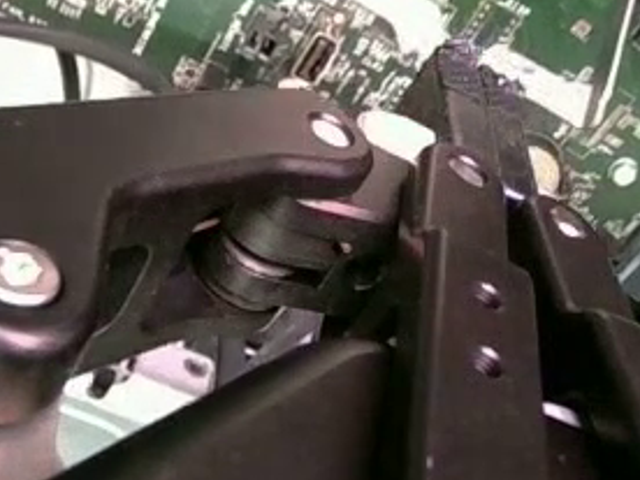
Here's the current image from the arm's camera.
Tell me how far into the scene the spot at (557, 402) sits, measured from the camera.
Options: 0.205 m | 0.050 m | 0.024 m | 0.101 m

0.101 m

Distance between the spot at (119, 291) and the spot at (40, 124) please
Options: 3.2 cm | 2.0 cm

2.0 cm

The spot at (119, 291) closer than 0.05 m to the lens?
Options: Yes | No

No

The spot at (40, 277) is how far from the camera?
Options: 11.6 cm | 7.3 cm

7.3 cm

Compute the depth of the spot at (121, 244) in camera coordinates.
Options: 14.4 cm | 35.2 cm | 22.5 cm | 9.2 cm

9.2 cm

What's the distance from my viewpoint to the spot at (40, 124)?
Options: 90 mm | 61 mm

90 mm

